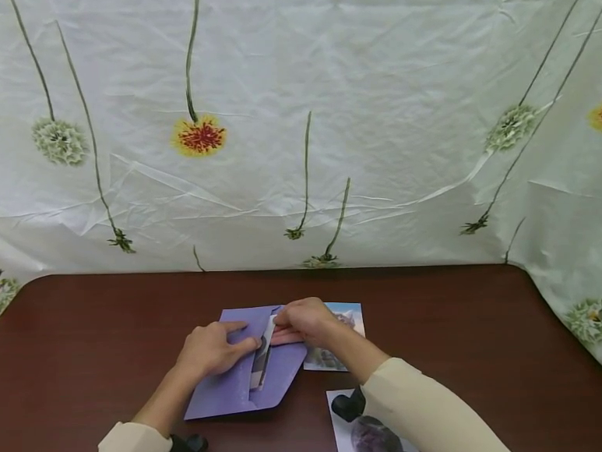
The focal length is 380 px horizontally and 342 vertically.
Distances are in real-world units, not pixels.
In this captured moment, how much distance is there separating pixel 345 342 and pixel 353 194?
24.9 centimetres

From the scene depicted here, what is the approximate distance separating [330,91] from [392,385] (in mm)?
391

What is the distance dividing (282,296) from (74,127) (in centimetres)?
48.4

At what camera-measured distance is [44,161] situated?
1.809 ft

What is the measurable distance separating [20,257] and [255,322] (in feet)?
1.473

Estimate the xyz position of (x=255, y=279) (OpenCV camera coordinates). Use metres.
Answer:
(-0.096, 0.125, 0.786)

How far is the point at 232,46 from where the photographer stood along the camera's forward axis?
44.9 cm

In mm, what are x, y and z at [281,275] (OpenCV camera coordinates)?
(-43, 119, 799)

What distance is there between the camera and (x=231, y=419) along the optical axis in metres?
0.505

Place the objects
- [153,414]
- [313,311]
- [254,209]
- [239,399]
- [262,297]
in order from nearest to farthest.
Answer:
[153,414]
[239,399]
[313,311]
[254,209]
[262,297]

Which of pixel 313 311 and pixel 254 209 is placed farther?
pixel 254 209

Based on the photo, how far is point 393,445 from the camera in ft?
1.546

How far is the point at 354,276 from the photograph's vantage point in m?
0.804

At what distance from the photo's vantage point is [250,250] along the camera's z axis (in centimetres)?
67.9

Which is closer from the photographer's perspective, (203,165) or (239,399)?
(239,399)

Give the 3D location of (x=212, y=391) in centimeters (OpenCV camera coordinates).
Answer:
(-12.1, 25.1, 49.6)

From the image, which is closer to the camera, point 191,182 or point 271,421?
point 271,421

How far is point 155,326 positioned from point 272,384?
0.308 m

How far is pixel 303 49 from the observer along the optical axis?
1.495ft

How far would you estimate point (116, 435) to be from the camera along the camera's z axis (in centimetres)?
36.4

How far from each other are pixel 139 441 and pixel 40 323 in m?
0.424

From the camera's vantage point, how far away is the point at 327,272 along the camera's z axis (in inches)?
32.17

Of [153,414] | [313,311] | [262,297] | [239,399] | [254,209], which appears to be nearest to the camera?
[153,414]
